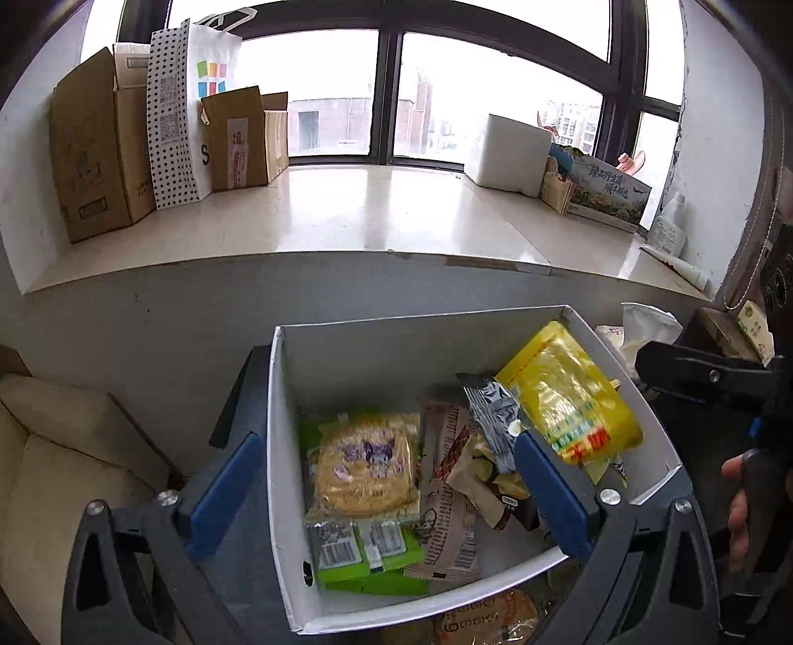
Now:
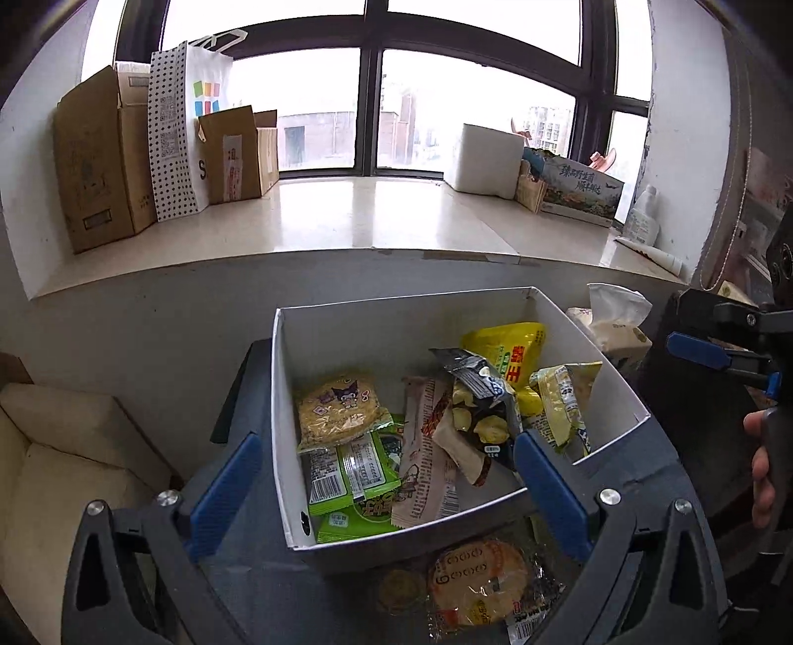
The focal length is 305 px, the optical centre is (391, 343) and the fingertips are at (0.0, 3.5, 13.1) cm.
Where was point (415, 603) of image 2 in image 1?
out of view
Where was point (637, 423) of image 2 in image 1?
[668, 473]
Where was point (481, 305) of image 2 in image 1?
[513, 326]
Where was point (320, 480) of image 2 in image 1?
[331, 545]
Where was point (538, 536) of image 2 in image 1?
[552, 580]
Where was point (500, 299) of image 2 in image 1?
[533, 319]
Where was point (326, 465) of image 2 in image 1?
[337, 527]
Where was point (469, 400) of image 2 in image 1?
[490, 455]
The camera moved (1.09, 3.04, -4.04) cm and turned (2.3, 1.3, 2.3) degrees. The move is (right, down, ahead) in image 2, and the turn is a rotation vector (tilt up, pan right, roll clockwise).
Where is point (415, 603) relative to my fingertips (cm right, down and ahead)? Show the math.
In image 1: out of view, so can't triangulate
Depth by eye ≈ 17.8 cm
Right of the camera ≈ 1.9 cm
Down from the camera ≈ 20.7 cm
From the fingertips = (right, down, depth) - fingertips = (1.9, 20.7, 17.8) - (0.0, 3.5, 13.1) = (1.9, 17.2, 4.7) cm
Between the fingers? no
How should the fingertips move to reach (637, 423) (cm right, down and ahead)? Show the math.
In image 1: (668, 473)
Lens distortion: too large to triangulate
Depth by eye ≈ 19.7 cm
Right of the camera ≈ 21.7 cm
Down from the camera ≈ 7.0 cm
From the fingertips = (right, down, depth) - fingertips = (21.7, 7.0, 19.7) - (0.0, 3.5, 13.1) = (21.7, 3.5, 6.6) cm
Between the fingers? no
